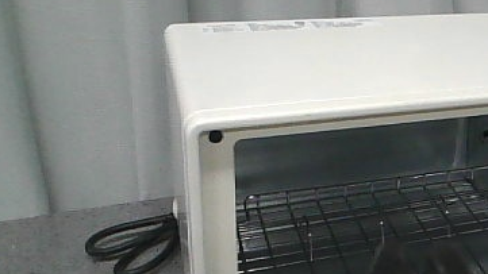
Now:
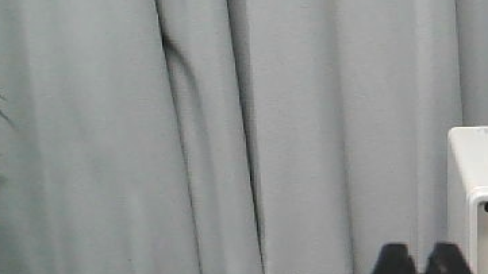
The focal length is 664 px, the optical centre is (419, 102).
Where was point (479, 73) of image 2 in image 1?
out of view
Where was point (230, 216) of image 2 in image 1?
out of view
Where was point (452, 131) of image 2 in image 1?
[169, 30]
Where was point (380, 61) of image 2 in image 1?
out of view
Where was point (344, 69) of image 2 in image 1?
out of view
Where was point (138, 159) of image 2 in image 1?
out of view
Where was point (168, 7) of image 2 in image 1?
out of view
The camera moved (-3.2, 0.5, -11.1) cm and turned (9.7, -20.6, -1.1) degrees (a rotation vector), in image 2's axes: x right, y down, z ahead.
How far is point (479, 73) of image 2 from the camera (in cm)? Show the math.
In image 1: out of view, so can't triangulate
Depth ≈ 79.7 cm
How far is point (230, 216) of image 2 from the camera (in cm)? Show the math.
In image 1: out of view, so can't triangulate
Depth ≈ 78.3 cm
